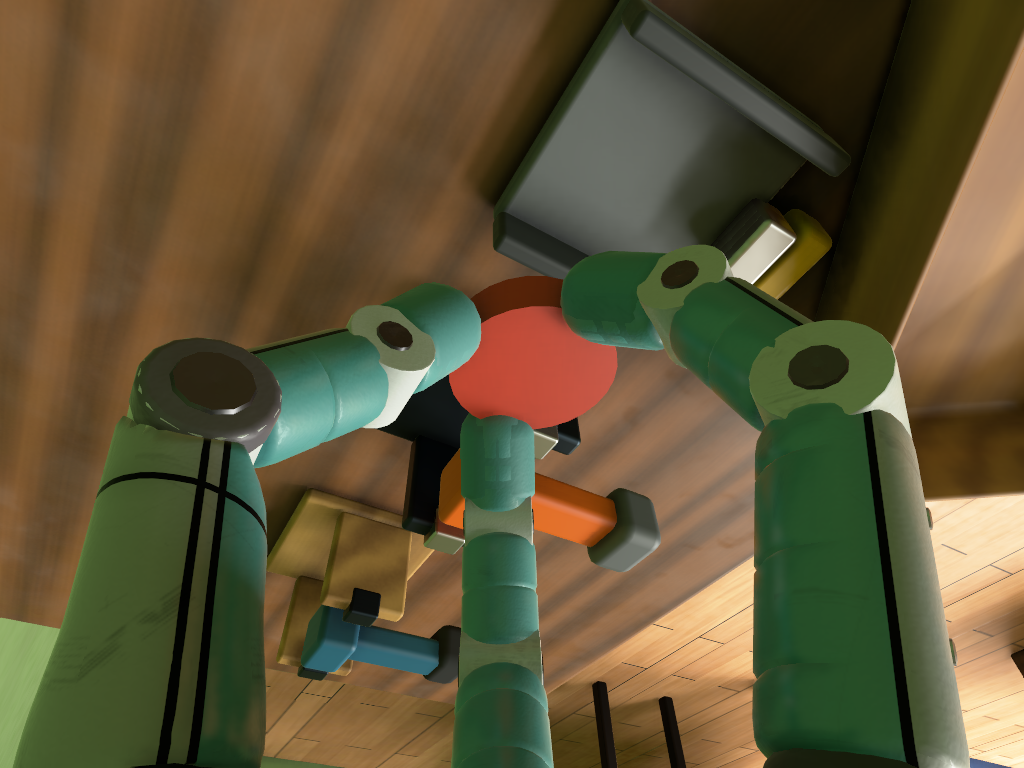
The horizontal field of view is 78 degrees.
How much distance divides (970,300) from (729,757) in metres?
3.761

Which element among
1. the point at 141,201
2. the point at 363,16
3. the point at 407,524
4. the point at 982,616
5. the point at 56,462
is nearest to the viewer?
the point at 363,16

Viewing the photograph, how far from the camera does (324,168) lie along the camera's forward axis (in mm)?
292

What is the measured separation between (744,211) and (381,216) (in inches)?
6.85

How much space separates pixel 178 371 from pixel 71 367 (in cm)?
37.6

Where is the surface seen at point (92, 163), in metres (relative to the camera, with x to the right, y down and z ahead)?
(-0.192, -0.101, 0.288)

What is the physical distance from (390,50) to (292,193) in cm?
8.3

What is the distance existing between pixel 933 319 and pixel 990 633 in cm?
282.2

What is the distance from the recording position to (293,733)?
2960 mm

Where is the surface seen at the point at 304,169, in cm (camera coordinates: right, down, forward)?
(-9.7, -10.0, 29.3)

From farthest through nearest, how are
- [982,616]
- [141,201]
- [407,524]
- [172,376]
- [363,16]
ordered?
[982,616]
[407,524]
[141,201]
[363,16]
[172,376]

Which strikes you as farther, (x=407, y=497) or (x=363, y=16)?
(x=407, y=497)

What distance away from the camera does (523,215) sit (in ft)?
0.971

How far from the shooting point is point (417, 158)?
0.290 m

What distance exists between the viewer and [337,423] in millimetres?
83

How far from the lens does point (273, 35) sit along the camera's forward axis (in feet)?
0.835

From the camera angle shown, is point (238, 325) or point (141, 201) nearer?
point (141, 201)

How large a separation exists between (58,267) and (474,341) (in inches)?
12.54

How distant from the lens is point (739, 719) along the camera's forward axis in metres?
2.991

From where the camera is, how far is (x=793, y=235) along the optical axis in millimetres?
283

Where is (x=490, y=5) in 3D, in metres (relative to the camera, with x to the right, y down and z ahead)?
(-0.009, -0.150, 0.249)

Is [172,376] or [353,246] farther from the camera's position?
[353,246]

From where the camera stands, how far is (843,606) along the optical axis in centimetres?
5.2
